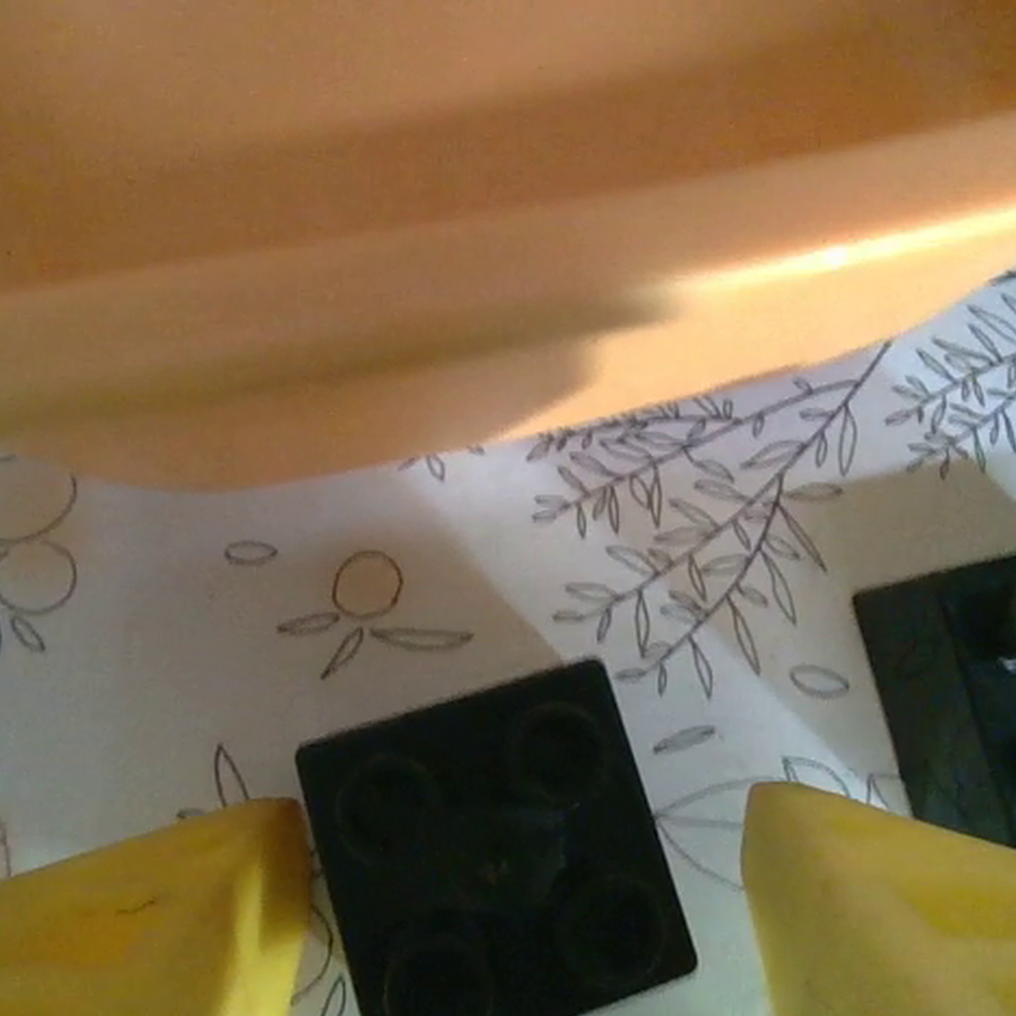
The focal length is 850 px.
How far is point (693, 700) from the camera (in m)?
0.103
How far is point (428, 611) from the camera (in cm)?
10.3
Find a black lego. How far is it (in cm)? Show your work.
Pixel: (496, 858)
Edge pixels: (335, 914), (651, 818)
Size in pixels = √((651 - 335)² + (914 - 818)²) = 330 px
Physical size ≈ 3.1 cm
Depth = focal length × physical size / size in pixels = 850 × 3.1 / 330 = 8.0 cm
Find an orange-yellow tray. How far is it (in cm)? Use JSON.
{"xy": [461, 239], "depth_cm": 4.1}
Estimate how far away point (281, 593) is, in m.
0.102
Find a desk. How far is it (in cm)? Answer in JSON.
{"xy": [111, 652], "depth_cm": 9.9}
